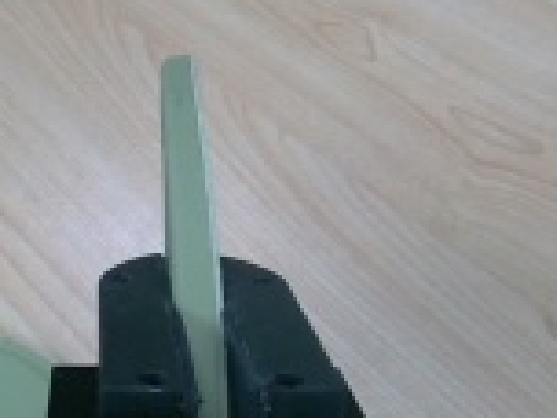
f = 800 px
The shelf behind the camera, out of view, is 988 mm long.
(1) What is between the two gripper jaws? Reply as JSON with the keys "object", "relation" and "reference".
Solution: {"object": "thin pale green piece", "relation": "between", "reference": "black gripper jaws"}
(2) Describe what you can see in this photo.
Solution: Two black gripper jaws at the bottom are on either side of a long, thin, pale green piece. Behind them is a light surface with a wood-grain pattern. Part of another pale green item with a curved edge shows in the bottom left corner.
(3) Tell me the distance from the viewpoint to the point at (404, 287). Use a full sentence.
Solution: The distance between the camera and the point at (404, 287) comes out to 27.8cm.
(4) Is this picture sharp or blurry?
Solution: It is rather soft and blurry, with little fine detail.
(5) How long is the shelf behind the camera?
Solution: The shelf behind the camera is 988 mm long.
